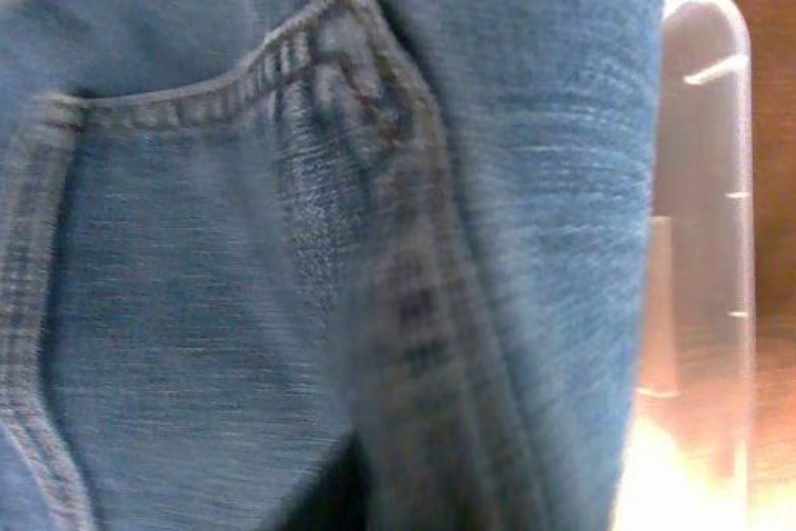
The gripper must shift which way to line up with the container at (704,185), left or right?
Right.
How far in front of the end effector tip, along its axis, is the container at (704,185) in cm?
15.0 cm.
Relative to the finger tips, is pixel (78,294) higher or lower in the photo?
Higher.
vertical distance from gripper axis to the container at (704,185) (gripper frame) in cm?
Up by 1.1 cm.
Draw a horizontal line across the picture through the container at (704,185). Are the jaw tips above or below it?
Below.
